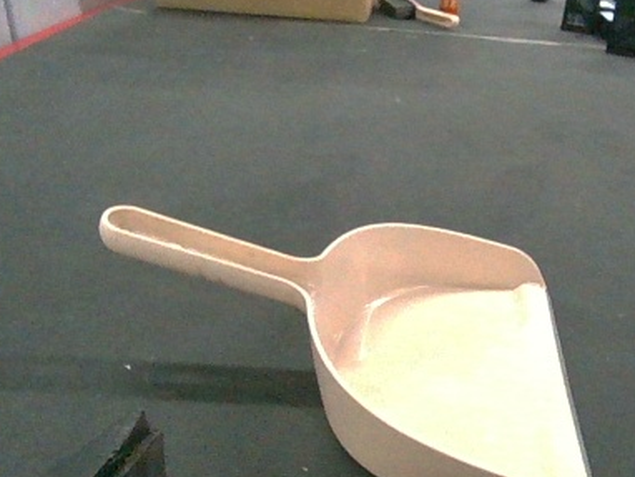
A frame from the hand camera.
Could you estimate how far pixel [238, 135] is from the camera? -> Pixel [238, 135] sits about 82.0 cm away.
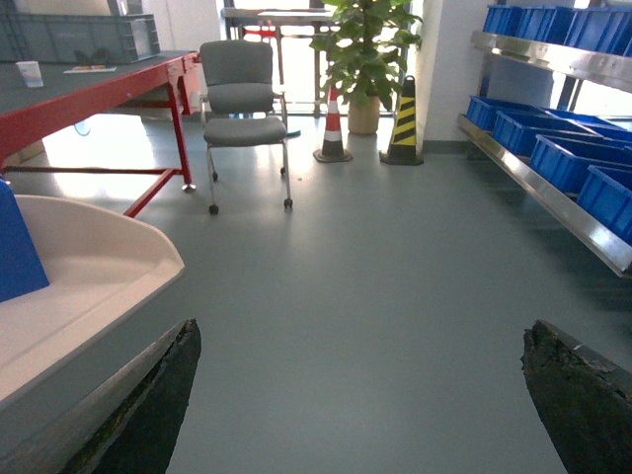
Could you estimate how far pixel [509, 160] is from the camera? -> Pixel [509, 160] sits about 225.0 cm away.
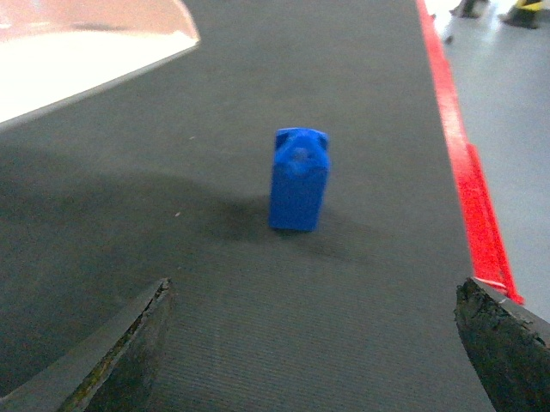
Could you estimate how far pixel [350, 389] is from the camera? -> Pixel [350, 389] sits about 24.2 cm away.
